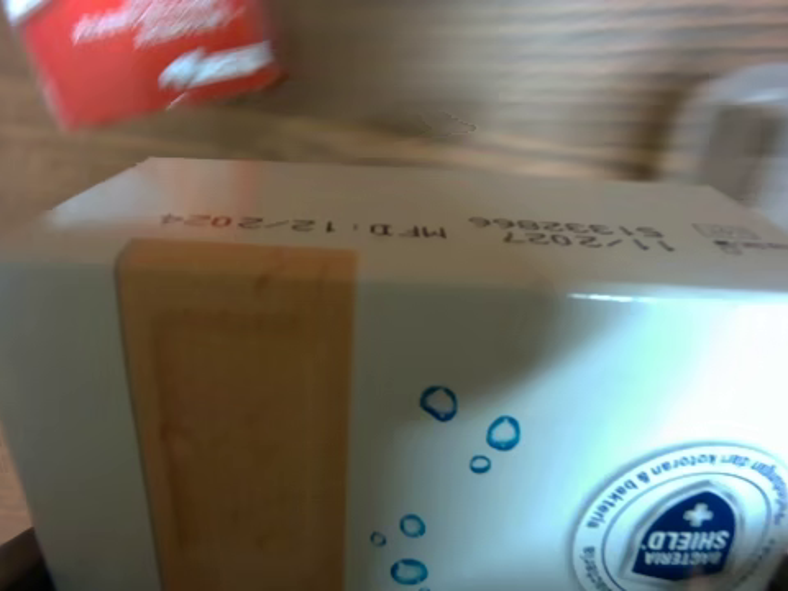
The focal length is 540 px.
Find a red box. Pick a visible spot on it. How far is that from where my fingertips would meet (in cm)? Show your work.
Where the fingertips would meet: pixel (390, 485), depth ≈ 9.5 cm
Red box: pixel (133, 56), depth ≈ 15.9 cm
Forward = object depth - fingertip depth = 15.9 - 9.5 = 6.4 cm
Right of the fingertips ≈ -7.8 cm
Down from the fingertips ≈ -10.6 cm
Total distance = √(forward² + right² + down²) = √(6.4² + (-7.8)² + (-10.6)²) = 14.6 cm
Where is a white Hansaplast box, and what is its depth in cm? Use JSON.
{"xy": [366, 378], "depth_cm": 4.4}
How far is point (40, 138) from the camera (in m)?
0.197
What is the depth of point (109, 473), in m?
0.050
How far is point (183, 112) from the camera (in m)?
0.192
